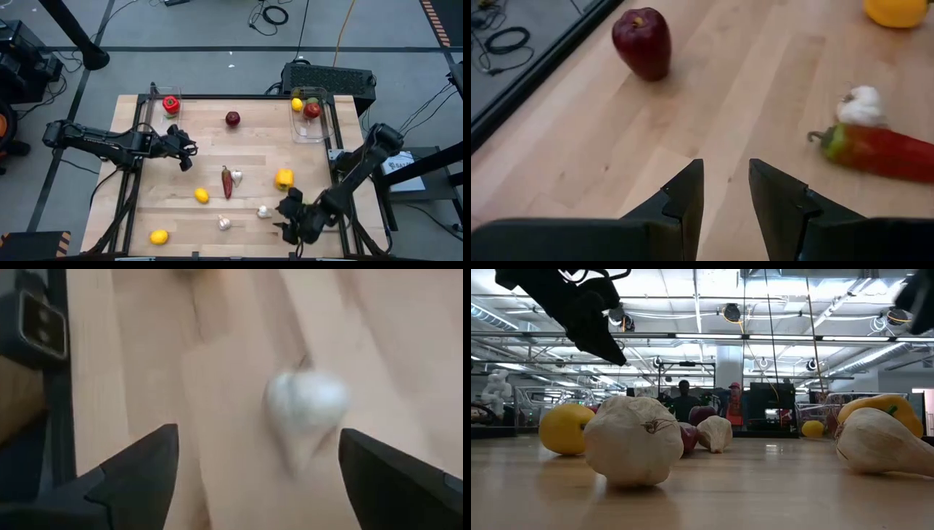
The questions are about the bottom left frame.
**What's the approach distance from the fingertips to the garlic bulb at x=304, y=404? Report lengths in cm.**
About 6.9 cm

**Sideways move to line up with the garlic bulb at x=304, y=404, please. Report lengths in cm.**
Right by 2.7 cm

